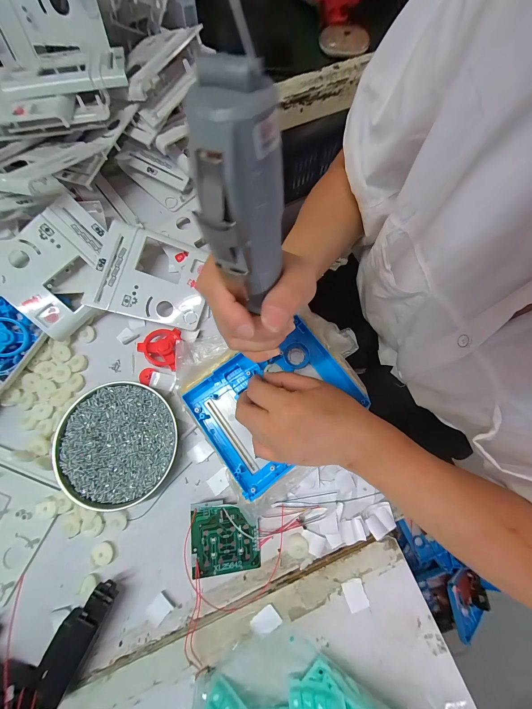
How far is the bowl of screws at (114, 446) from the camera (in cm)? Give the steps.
Edges: (112, 382), (112, 512)
Actual size ~ 15.3 cm
Size in the image = 512 - 382 = 130 px
Focal length ~ 260 px
Distance from the camera = focal length * actual size / size in the image = 260 * 15.3 / 130 = 30.6 cm
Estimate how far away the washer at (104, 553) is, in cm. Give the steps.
Edges: (102, 541), (102, 566)
Actual size ~ 2.7 cm
Size in the image = 566 - 541 = 25 px
Distance from the camera = focal length * actual size / size in the image = 260 * 2.7 / 25 = 28.1 cm
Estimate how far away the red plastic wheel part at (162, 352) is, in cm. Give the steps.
Edges: (136, 349), (175, 349)
Actual size ~ 5.0 cm
Size in the image = 175 - 136 = 39 px
Distance from the camera = focal length * actual size / size in the image = 260 * 5.0 / 39 = 33.3 cm
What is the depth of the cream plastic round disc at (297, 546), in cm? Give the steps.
Edges: (297, 533), (297, 560)
Actual size ~ 3.0 cm
Size in the image = 560 - 533 = 27 px
Distance from the camera = focal length * actual size / size in the image = 260 * 3.0 / 27 = 28.9 cm
